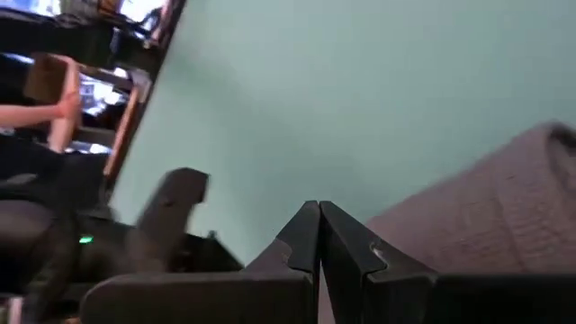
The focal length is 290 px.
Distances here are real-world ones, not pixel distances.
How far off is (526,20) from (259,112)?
271 millimetres

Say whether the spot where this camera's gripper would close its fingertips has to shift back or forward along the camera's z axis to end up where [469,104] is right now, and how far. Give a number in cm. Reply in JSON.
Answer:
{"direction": "forward", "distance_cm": 6.9}

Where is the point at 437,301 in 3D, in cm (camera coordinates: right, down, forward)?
(1.8, 1.7, 3.6)

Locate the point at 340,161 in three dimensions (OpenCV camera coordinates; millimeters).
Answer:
(43, -3, 253)

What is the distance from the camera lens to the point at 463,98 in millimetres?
182

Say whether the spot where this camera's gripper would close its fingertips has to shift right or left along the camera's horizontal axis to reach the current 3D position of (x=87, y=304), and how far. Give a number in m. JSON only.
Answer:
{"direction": "left", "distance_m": 0.036}

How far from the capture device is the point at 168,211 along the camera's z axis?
0.14 meters

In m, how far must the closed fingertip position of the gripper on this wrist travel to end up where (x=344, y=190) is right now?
0.14

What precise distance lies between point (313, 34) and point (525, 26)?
193mm

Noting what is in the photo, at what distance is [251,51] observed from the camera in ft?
1.37

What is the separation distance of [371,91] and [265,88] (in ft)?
0.55

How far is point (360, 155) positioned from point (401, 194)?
0.161ft

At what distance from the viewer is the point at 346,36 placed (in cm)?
27.2

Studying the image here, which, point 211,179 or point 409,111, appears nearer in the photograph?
point 409,111

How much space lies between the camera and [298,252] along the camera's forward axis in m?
0.07

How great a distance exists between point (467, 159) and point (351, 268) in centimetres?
14.4

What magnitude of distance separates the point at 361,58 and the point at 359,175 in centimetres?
10.3

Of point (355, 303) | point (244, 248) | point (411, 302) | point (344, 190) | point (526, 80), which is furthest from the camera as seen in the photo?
point (244, 248)

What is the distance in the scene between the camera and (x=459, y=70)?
0.610ft

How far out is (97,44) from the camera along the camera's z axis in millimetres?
466

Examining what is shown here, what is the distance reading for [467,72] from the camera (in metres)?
0.18

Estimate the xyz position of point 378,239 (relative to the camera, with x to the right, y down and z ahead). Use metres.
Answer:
(0.022, 0.019, 0.074)

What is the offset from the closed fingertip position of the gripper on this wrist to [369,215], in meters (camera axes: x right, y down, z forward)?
(0.050, 0.019, 0.111)

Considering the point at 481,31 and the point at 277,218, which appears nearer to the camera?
the point at 481,31

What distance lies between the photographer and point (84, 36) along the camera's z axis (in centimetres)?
44.5

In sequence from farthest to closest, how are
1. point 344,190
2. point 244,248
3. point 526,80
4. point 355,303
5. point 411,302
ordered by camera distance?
point 244,248 → point 344,190 → point 526,80 → point 355,303 → point 411,302

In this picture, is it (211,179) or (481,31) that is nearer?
(481,31)
